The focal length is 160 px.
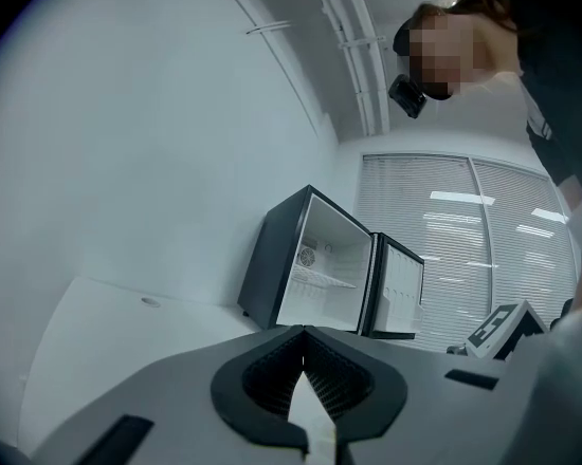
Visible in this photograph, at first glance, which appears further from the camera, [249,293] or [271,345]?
[249,293]

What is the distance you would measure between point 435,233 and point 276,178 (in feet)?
4.044

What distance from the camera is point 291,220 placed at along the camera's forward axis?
517 mm

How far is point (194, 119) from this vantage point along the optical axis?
481mm

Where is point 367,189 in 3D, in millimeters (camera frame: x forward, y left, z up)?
(1395, -714, 414)

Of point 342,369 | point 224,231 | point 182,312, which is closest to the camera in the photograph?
point 342,369

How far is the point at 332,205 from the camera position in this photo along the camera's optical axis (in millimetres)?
571

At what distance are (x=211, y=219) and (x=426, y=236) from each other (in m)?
1.415

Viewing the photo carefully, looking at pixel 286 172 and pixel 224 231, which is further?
pixel 286 172

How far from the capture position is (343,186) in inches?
57.80

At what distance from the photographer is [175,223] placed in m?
0.465

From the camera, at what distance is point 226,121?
600mm

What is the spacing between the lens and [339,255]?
803 mm

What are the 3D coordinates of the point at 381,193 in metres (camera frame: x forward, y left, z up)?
(1.316, -0.814, 0.364)

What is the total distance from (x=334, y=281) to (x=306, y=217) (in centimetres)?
29.7

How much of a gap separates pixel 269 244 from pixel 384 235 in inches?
20.22

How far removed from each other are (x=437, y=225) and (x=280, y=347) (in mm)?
1474

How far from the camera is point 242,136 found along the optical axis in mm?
679

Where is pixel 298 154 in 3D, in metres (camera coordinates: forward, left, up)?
(1.067, -0.051, 0.544)

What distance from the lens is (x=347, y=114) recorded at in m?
1.889

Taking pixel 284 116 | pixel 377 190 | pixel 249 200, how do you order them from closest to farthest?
pixel 249 200 → pixel 284 116 → pixel 377 190

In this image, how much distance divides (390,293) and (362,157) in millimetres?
1458

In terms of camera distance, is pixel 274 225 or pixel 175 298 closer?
pixel 175 298
